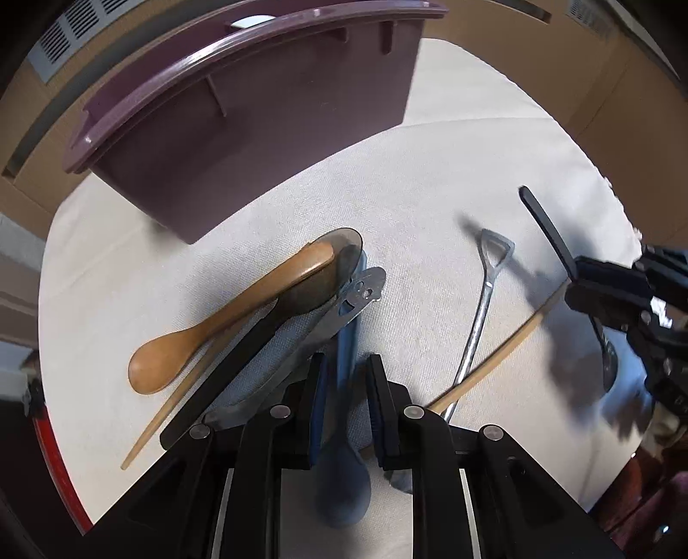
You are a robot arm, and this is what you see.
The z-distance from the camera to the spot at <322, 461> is 10.9 centimeters.
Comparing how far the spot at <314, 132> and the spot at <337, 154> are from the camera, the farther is the spot at <337, 154>.
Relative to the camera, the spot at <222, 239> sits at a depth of 14.7 centimeters.
